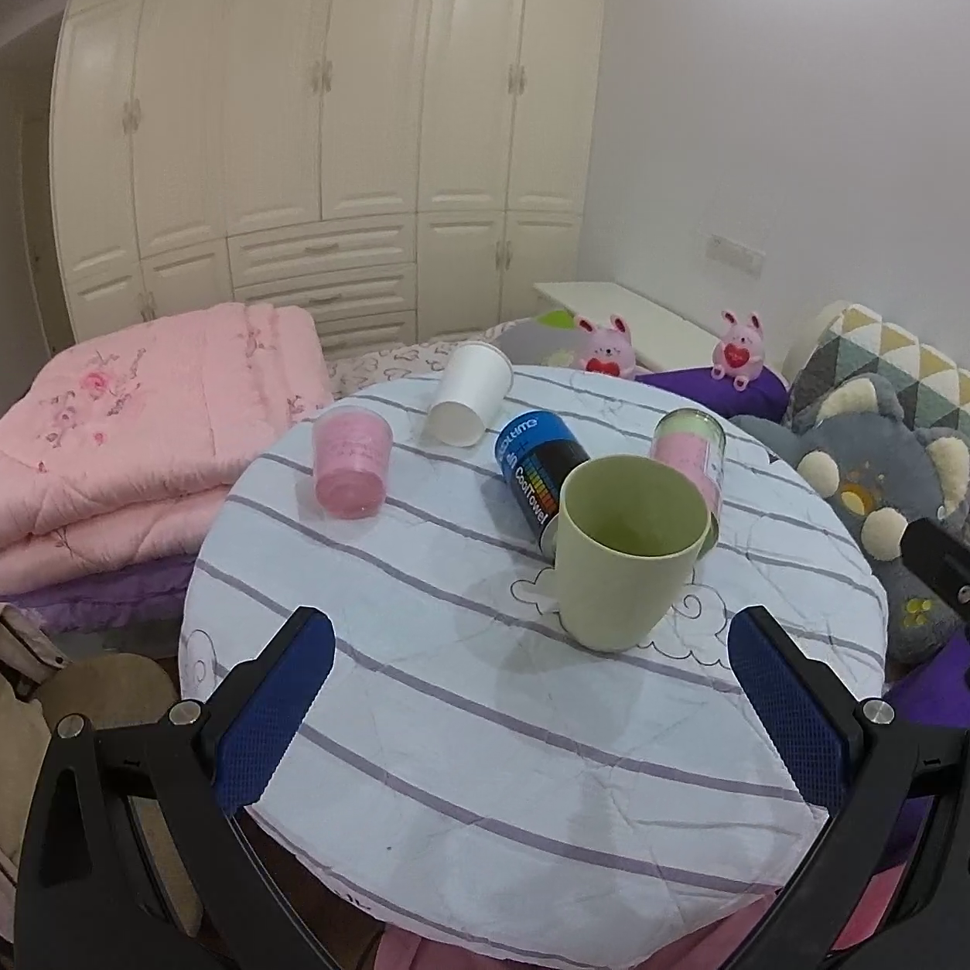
Query: Sliding the pale green cup at (x=635, y=520) straight sideways out of the frame, which way is the longer trip, left or right?
Result: left
Query: An arrow drawn on the photo from the pale green cup at (x=635, y=520) to the white paper cup at (x=476, y=384) points which way horizontally, left or right?
Result: left
Query: If you set aside whichever of the pale green cup at (x=635, y=520) and the white paper cup at (x=476, y=384) is farther from the camera, is the pale green cup at (x=635, y=520) what remains?
Result: yes
